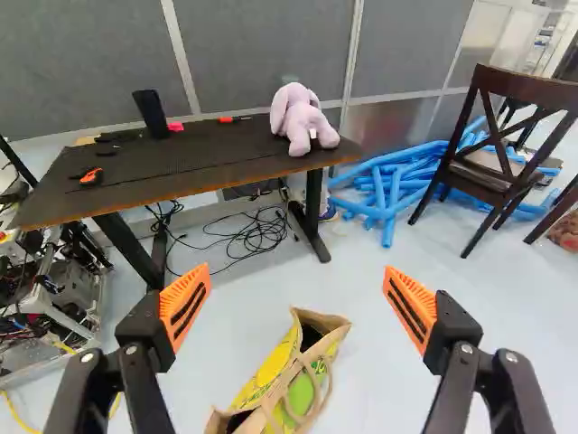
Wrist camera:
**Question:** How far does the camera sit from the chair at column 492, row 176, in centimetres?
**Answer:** About 100.0 centimetres.

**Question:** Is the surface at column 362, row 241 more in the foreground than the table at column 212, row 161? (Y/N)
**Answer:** N.

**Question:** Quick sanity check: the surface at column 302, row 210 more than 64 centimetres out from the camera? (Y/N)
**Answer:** Y.

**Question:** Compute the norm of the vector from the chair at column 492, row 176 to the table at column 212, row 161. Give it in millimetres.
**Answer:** About 1241 millimetres.

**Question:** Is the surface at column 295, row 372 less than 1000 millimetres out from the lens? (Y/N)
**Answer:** Y.

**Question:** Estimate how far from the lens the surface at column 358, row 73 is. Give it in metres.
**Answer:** About 1.201 metres.

